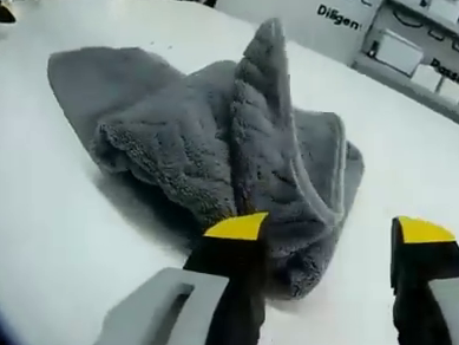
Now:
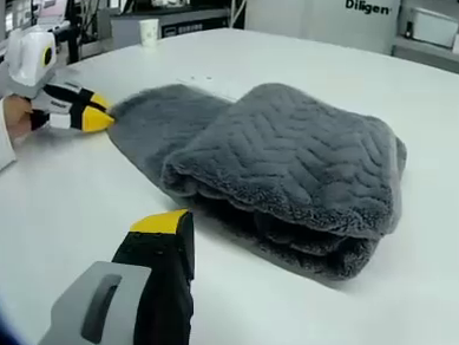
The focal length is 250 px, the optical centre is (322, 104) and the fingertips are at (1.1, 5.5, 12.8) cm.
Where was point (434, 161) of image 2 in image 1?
[388, 181]
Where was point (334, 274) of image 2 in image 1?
[281, 293]
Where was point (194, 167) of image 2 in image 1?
[129, 142]
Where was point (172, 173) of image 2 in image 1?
[105, 140]
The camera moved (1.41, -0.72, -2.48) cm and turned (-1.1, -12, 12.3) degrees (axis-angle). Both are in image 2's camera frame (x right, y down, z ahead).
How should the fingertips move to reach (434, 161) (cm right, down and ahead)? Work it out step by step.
Same point in image 1: (388, 181)
Lens distortion: too large to triangulate
Estimated depth ≈ 28.7 cm
Right of the camera ≈ 14.1 cm
Down from the camera ≈ 7.2 cm
Offset = (right, down, depth) - fingertips = (14.1, 7.2, 28.7) - (1.1, 5.5, 12.8) = (13.0, 1.7, 15.9) cm
Between the fingers? no
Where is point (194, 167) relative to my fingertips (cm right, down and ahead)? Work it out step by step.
Same point in image 1: (129, 142)
Lens distortion: too large to triangulate
Estimated depth ≈ 15.0 cm
Right of the camera ≈ -8.8 cm
Down from the camera ≈ 4.3 cm
Offset = (right, down, depth) - fingertips = (-8.8, 4.3, 15.0) - (1.1, 5.5, 12.8) = (-9.9, -1.2, 2.2) cm
Between the fingers? no
